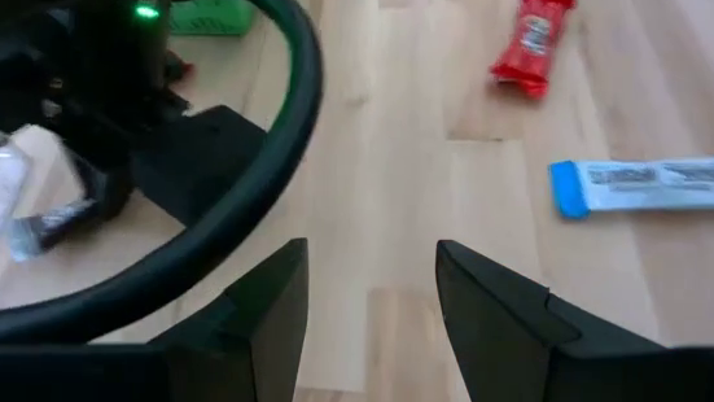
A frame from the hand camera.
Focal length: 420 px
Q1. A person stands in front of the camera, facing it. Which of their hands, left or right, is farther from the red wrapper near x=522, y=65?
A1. right

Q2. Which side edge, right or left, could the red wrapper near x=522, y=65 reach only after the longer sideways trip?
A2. left

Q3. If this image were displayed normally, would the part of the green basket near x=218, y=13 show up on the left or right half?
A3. left

